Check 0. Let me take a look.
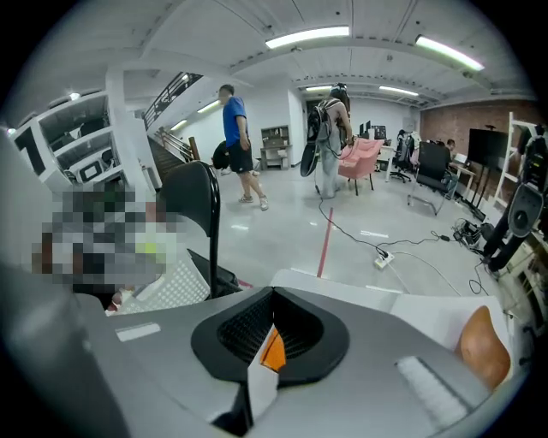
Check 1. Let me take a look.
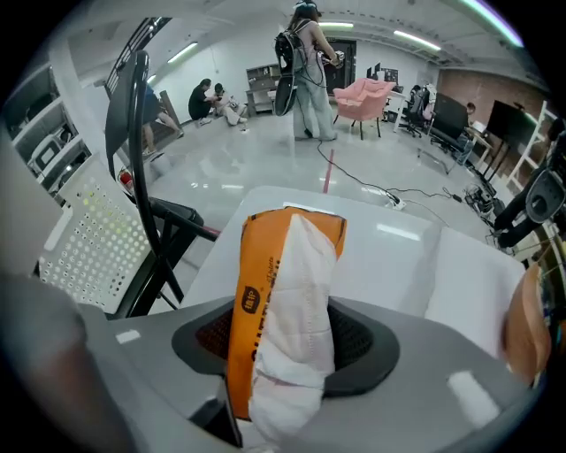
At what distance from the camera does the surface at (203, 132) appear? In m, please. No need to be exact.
1.9 m
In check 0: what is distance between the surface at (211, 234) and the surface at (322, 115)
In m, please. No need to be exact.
1.6 m
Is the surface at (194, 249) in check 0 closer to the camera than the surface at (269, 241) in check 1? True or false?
False
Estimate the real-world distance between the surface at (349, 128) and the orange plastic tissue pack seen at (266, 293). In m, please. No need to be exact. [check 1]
2.5 m
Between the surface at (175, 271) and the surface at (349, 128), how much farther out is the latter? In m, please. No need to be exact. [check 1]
1.1 m
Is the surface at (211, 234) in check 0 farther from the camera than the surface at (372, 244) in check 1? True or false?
True
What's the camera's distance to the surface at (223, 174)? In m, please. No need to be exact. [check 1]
1.2 m
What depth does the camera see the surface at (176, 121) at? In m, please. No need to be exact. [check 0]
3.8 m
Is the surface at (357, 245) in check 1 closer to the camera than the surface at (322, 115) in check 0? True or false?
True
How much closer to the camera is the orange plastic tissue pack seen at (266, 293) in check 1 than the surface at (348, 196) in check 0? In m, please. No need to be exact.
1.7 m
